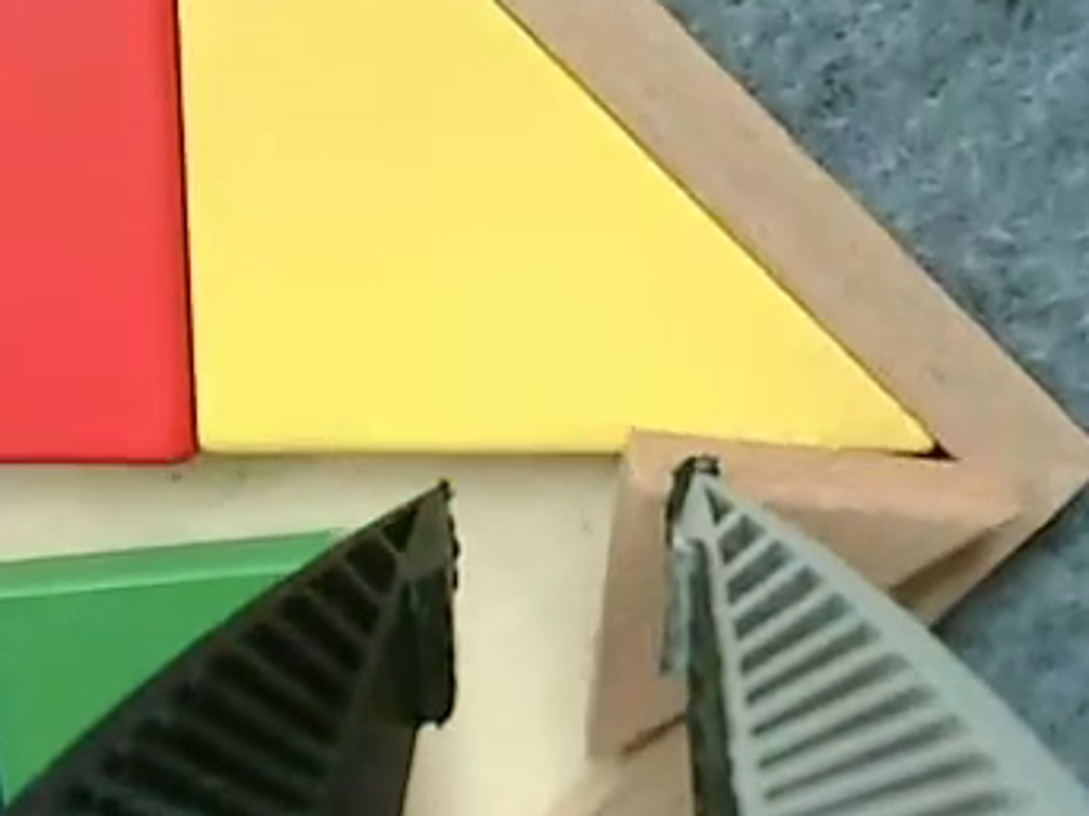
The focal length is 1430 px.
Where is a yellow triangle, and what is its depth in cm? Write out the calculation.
Position in the image: (446, 261)
Opposite edges: (197, 415), (553, 62)
Size in the image = sqrt((553 - 197)^2 + (415 - 62)^2) = 501 px
Real size ≈ 4.5 cm
Depth = focal length * real size / size in the image = 1430 * 4.5 / 501 = 12.8 cm
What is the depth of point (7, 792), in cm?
13.8
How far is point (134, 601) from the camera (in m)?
0.134
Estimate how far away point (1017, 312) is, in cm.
13.6
